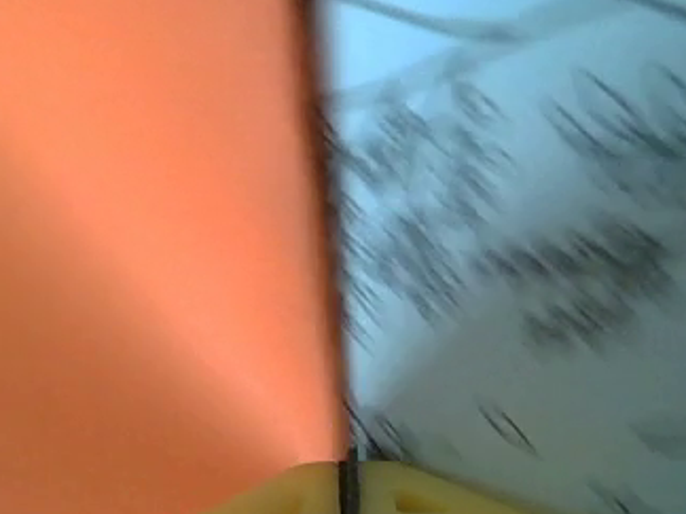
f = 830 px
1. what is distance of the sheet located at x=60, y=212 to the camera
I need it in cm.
About 11.1cm.
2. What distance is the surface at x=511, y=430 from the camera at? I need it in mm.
The camera is 79mm from the surface at x=511, y=430.
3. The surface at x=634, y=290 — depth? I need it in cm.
6.4cm from the camera.
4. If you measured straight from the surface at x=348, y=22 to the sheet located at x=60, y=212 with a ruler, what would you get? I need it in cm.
Around 5.9cm.
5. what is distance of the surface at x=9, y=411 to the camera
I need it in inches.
I'd say 5.2in.
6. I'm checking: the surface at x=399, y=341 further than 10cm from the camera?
no
